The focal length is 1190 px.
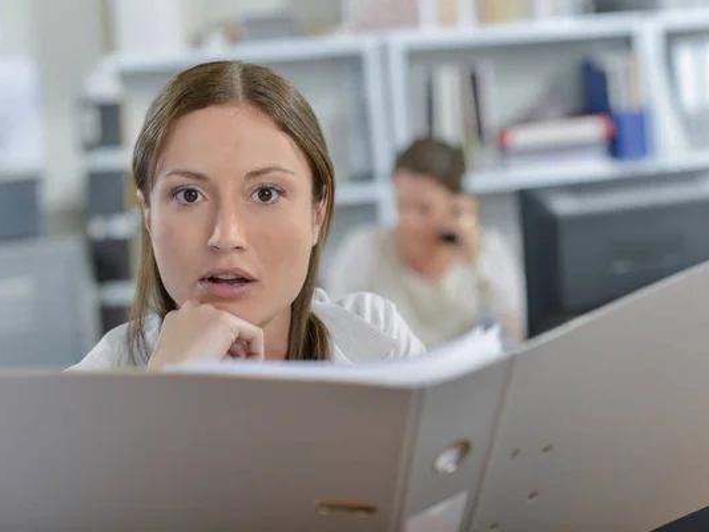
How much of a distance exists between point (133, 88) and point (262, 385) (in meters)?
3.30

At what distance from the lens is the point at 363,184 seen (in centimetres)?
389

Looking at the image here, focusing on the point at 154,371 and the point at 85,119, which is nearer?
the point at 154,371

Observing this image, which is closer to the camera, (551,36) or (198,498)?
(198,498)

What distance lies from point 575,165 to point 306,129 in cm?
299

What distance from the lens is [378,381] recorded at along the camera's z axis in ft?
2.40

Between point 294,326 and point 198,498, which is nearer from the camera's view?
point 198,498

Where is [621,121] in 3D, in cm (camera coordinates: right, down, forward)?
(88, -47, 390)

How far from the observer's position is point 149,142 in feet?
3.34

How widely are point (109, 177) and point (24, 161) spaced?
565 millimetres

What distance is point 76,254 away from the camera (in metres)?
3.67

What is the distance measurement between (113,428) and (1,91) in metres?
3.67

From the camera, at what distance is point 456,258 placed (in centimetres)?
294

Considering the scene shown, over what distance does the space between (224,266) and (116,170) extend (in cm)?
295

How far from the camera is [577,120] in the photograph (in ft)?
12.9

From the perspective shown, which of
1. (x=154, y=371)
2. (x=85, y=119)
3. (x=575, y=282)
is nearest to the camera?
(x=154, y=371)

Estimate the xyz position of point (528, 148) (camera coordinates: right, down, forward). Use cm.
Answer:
(57, -39, 390)

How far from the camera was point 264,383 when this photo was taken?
29.3 inches

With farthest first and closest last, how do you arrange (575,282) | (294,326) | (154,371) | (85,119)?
(85,119)
(575,282)
(294,326)
(154,371)

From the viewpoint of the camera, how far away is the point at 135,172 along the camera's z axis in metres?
1.06

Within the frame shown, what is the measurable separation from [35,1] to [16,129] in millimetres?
454

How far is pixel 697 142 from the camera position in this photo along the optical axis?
12.9 ft

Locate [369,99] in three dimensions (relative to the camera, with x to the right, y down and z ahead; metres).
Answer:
(0.05, -0.55, 3.91)
